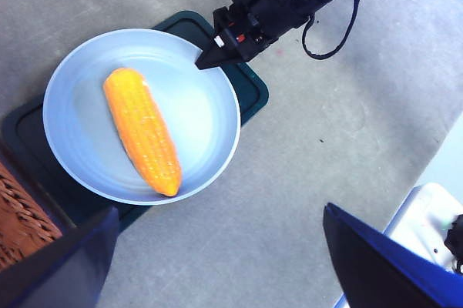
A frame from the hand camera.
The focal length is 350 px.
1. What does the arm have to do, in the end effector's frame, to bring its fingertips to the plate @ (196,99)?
31 mm to the left / 41 mm down / 299 mm forward
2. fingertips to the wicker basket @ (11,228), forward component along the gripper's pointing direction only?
145 mm
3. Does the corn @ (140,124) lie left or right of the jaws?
left
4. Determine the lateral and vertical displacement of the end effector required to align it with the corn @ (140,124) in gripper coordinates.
84 mm to the left / 48 mm down
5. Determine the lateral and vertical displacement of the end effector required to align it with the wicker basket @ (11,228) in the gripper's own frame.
179 mm to the left / 111 mm down
